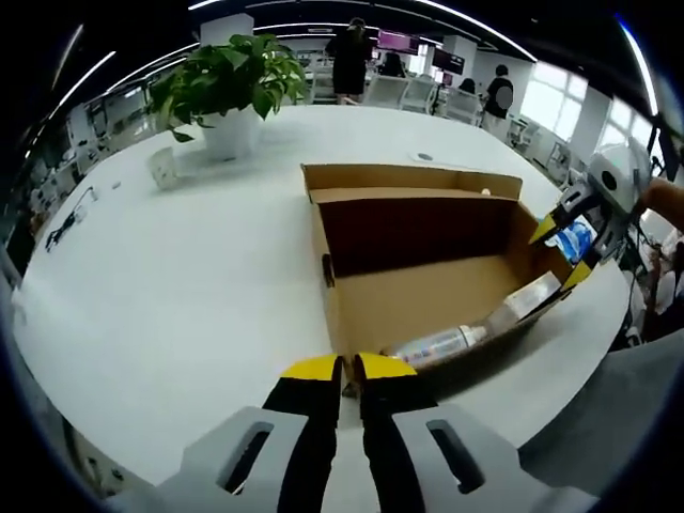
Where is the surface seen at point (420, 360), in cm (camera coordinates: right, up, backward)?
(6.0, -9.0, -16.9)

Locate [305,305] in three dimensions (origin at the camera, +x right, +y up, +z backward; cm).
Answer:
(-4.7, -5.4, -23.1)

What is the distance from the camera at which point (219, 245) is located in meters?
0.274

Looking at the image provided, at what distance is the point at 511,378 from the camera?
0.179 metres

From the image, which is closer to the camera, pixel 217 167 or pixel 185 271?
pixel 185 271

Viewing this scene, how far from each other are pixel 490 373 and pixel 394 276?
0.163 meters

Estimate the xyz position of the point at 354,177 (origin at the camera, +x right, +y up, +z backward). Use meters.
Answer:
(0.007, 0.121, -0.346)

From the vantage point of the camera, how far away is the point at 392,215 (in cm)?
23.0

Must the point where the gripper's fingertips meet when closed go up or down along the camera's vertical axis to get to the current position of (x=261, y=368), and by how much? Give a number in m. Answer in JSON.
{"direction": "down", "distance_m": 0.057}

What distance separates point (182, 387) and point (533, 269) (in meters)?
0.452

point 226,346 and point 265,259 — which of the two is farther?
point 265,259

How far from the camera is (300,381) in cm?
7.9

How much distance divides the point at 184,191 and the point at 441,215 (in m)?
0.467

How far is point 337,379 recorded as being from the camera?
8.3cm

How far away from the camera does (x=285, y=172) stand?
408 mm

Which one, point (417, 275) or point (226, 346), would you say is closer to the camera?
point (226, 346)

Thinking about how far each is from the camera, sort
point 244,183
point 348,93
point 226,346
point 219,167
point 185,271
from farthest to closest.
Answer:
point 348,93
point 219,167
point 244,183
point 185,271
point 226,346

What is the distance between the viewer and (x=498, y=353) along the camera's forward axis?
0.660 feet

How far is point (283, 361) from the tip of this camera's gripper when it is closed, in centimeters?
10.1

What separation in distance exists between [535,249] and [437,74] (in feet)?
13.437

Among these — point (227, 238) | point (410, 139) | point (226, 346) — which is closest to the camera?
point (226, 346)

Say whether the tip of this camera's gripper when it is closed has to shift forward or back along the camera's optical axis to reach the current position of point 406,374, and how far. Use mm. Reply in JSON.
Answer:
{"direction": "back", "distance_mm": 41}

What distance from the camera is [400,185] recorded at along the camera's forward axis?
1.214ft

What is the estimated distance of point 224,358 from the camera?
0.180 m

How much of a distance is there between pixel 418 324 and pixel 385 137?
0.551 metres

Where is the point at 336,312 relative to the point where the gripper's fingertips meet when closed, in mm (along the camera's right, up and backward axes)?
(-6, 13, -17)

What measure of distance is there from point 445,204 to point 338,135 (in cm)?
45.2
